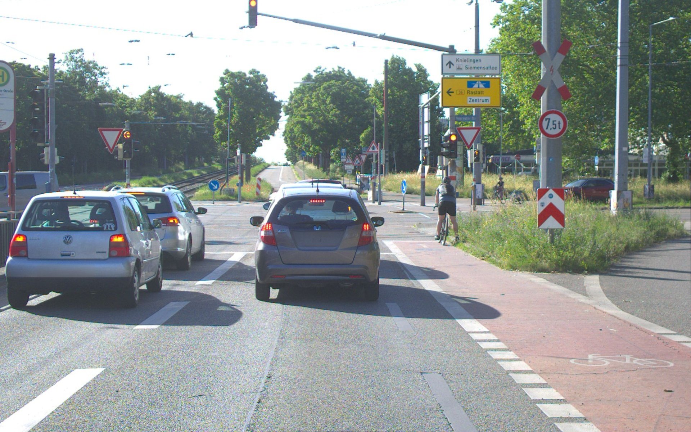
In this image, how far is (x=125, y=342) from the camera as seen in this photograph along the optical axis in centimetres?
1200

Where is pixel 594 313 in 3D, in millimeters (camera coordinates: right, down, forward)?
(3131, 1262, 15359)

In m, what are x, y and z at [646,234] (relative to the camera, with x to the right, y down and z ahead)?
(7.22, 0.55, 29.34)

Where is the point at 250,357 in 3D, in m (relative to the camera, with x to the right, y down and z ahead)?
(-0.83, 1.30, 11.02)

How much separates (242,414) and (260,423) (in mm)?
372

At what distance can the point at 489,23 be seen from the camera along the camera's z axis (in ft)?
243

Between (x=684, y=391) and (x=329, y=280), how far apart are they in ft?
23.2

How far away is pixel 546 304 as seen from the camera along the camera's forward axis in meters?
16.6

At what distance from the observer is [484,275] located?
2142cm

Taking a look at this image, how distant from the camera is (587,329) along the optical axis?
13.7 m

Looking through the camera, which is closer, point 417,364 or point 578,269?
point 417,364

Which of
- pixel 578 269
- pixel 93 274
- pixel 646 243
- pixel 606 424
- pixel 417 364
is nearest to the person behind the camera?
pixel 606 424

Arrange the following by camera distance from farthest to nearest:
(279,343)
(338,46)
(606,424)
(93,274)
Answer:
(338,46), (93,274), (279,343), (606,424)

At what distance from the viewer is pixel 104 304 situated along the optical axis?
15.8 m

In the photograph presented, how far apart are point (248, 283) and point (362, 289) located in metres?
2.99

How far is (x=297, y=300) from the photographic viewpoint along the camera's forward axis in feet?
53.8

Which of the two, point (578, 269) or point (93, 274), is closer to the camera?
point (93, 274)

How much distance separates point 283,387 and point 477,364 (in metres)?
2.06

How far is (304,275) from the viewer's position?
16042 mm

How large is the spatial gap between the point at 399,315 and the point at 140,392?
624cm

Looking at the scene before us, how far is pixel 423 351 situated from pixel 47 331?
13.2ft

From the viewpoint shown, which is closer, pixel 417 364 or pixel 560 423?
pixel 560 423

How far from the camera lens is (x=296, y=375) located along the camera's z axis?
10.1m
